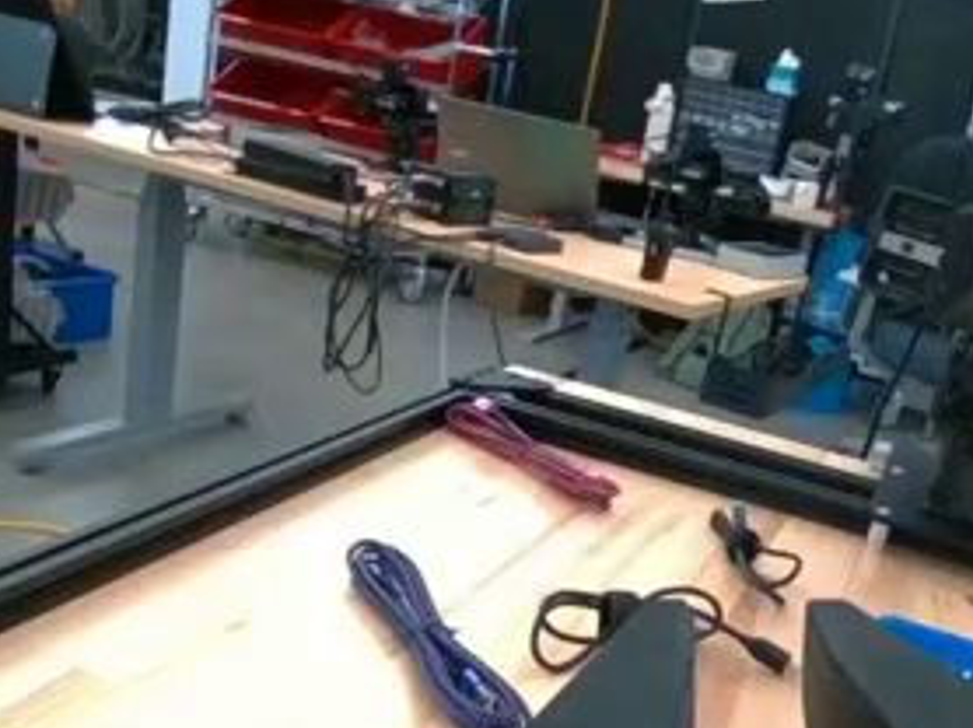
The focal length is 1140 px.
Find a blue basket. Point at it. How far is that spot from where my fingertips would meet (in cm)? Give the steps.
Where the fingertips would meet: at (758, 661), depth: about 11.0 cm
Blue basket: at (78, 281), depth: about 329.2 cm
Ahead = object depth - fingertip depth = 329.2 - 11.0 = 318.2 cm
Right of the fingertips: about -168.7 cm
Down from the fingertips: about -54.8 cm
Straight-line distance = sqrt(ahead^2 + right^2 + down^2) = sqrt(318.2^2 + (-168.7)^2 + (-54.8)^2) = 364.3 cm
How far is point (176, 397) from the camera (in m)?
3.19
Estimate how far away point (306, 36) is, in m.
5.22
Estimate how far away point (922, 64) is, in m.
4.86
